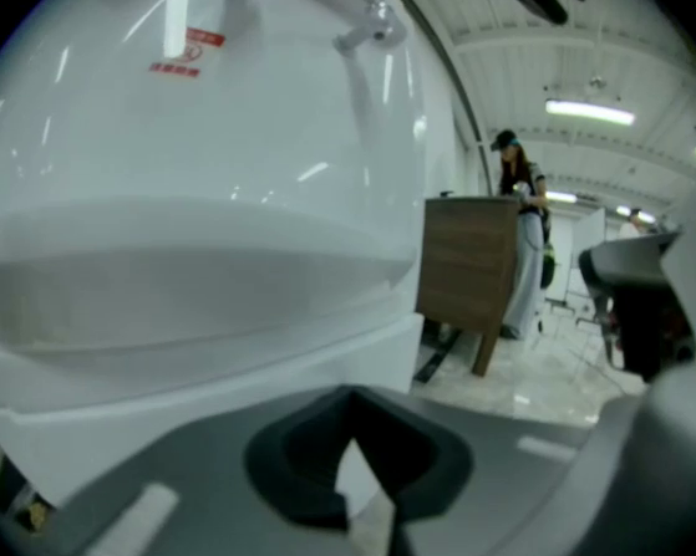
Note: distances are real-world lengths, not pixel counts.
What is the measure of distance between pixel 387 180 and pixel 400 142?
42 mm

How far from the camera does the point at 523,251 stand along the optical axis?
1.04 meters

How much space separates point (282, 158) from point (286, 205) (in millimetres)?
29

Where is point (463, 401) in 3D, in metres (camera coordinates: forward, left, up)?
(0.510, -0.404, -0.423)

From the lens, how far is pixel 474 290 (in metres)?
0.66

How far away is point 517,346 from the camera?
92.4cm

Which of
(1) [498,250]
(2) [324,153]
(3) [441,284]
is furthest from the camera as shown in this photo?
(3) [441,284]

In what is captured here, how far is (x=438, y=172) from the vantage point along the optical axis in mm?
996

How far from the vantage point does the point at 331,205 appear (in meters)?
0.13

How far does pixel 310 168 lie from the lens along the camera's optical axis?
113 mm

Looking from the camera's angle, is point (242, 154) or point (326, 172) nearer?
point (242, 154)

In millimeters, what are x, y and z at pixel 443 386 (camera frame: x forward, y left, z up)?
(596, -364, -406)

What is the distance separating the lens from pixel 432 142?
2.986ft

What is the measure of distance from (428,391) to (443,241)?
0.59 meters

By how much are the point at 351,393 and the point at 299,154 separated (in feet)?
0.48

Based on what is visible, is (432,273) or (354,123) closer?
(354,123)

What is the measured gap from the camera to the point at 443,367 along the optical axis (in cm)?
71.8

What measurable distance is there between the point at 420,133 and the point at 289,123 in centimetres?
13.0

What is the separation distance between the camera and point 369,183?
14.9cm

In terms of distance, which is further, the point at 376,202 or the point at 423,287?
the point at 423,287

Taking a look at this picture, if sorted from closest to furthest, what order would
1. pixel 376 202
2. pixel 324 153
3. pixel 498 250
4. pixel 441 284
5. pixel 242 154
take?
1. pixel 242 154
2. pixel 324 153
3. pixel 376 202
4. pixel 498 250
5. pixel 441 284

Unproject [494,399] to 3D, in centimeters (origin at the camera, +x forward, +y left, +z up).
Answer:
(49.9, -54.2, -43.9)

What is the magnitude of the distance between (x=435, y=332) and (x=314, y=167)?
46.87 inches
